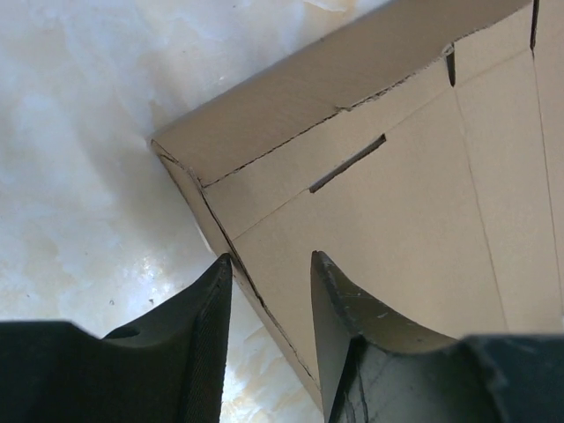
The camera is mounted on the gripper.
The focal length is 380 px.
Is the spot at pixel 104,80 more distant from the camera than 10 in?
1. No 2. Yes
1

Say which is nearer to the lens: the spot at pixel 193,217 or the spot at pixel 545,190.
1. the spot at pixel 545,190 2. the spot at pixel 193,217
2

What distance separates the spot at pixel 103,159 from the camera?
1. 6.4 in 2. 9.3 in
1

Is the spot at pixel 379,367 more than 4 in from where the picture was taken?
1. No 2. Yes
1

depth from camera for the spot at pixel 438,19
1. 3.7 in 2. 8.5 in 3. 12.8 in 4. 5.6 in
2

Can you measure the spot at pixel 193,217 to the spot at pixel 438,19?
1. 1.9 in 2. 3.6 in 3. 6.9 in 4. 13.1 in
3

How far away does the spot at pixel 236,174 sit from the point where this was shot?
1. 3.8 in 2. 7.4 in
2

